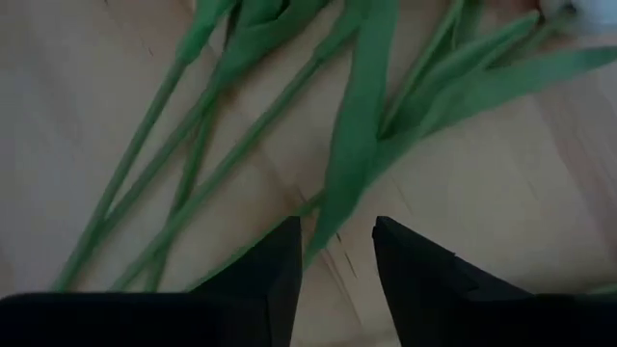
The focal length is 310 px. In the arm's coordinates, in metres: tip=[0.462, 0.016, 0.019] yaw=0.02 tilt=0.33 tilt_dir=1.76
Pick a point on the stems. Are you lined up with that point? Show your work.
Stems: pixel (357, 165)
Going straight down, the gripper lands at: (339, 216)
Gap right in the picture ≈ 0.006 m
Gap up in the picture ≈ 0.022 m
Picture right, in the arm's axes = (cos(yaw), sin(yaw)) = (cos(0.02), sin(0.02)) = (1.000, 0.020)
Picture up, in the arm's axes = (-sin(yaw), cos(yaw)) = (-0.020, 1.000)
Move = gap right × picture right + gap up × picture up = 0.006 × (1.000, 0.020) + 0.022 × (-0.020, 1.000) = (0.006, 0.022) m
Goal = tip + move = (0.462, 0.016) + (0.006, 0.022) = (0.468, 0.038) m
Length of the move = √(0.006² + 0.022²) = 0.023 m
Lined up (within 0.02 m)? 0.023 ≥ 0.02, so no
